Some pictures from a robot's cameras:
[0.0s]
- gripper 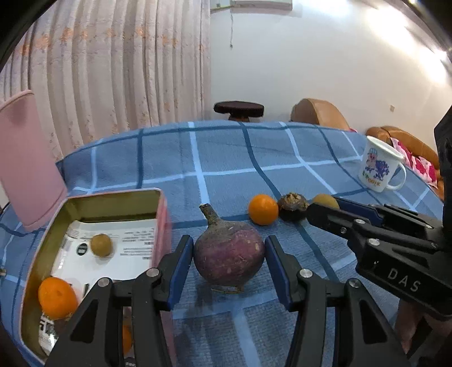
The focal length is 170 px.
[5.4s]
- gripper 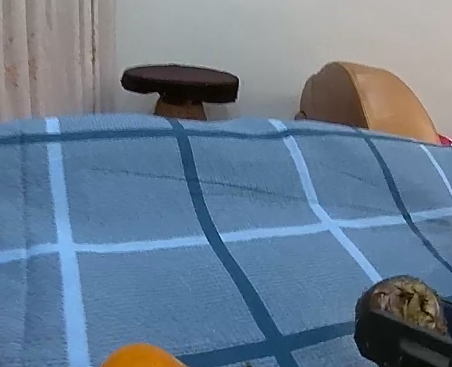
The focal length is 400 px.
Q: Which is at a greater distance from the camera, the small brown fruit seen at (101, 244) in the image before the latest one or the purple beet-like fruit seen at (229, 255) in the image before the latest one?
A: I'd go with the small brown fruit.
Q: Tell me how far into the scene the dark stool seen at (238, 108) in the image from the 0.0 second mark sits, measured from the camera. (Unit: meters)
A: I'd say 1.82 m.
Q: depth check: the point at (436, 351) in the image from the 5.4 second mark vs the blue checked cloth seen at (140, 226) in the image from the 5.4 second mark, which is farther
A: The blue checked cloth seen at (140, 226) in the image from the 5.4 second mark, it's more distant.
